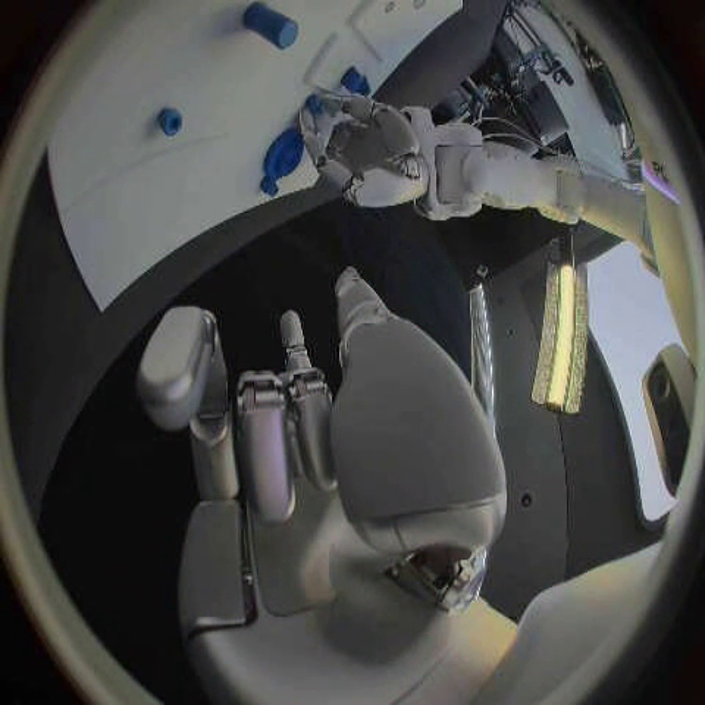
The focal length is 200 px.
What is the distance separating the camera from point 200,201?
0.151 meters

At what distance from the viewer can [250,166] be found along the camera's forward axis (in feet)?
0.576

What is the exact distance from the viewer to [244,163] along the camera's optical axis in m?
0.164

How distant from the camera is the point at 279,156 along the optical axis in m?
0.190

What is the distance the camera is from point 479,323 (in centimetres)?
240.5

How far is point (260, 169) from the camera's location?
0.636 feet

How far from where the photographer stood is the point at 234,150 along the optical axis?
0.453 feet

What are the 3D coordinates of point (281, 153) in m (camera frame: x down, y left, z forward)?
(-0.195, 0.080, 0.187)

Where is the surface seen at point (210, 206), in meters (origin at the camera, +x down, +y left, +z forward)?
(-0.133, 0.155, 0.169)

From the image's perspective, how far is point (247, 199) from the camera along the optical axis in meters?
0.219

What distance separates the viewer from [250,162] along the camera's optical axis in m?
0.170
